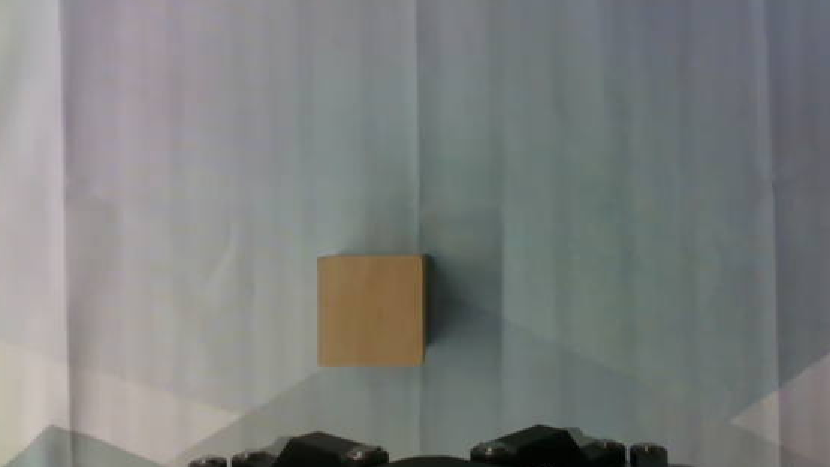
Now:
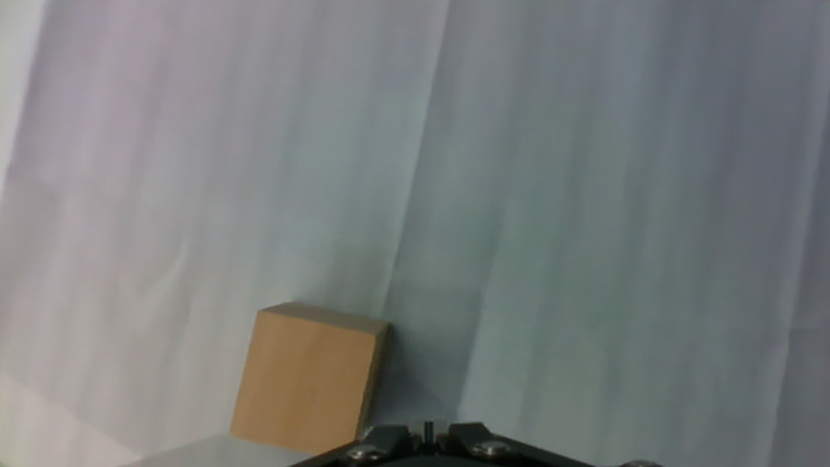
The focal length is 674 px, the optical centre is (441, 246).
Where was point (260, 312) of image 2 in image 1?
[320, 259]
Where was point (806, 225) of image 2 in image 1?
[767, 89]
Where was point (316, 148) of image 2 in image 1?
[329, 118]
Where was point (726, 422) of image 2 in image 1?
[734, 275]
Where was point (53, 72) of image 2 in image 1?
[85, 102]
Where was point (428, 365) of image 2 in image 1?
[468, 283]
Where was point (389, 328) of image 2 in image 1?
[427, 258]
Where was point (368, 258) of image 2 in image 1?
[395, 202]
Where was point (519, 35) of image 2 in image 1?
out of view
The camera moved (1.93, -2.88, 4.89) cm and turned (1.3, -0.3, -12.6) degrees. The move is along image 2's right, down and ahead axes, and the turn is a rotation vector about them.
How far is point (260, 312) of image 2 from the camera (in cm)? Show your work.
Match in image 1: (320, 259)
Lens distortion: small
Corrected for the turn = (320, 259) rotated by (-1.3, 0.3, 12.6) degrees = (322, 248)
Shift in y = 248 − 312 = -64 px
Pixels from centre = 248 − 246 = 2 px
Depth = (focal length × move down − pixels from centre × move ahead) ÷ shift = (674 × (-2.88) − 2 × 4.89) ÷ (-64) = (-1941.12 − 9.78) ÷ (-64) = -1950.9 ÷ (-64) = 30.5 cm
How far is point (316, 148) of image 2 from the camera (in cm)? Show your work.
Match in image 1: (329, 118)
Lens distortion: small
Corrected for the turn = (329, 118) rotated by (-1.3, 0.3, 12.6) degrees = (362, 113)
Shift in x = 362 − 316 = 46 px
Pixels from centre = 362 − 441 = -79 px
Depth = (focal length × move right − pixels from centre × move ahead) ÷ shift = (674 × 1.93 − (-79) × 4.89) ÷ 46 = (1300.82 − (-386.31)) ÷ 46 = 1687.13 ÷ 46 = 36.7 cm
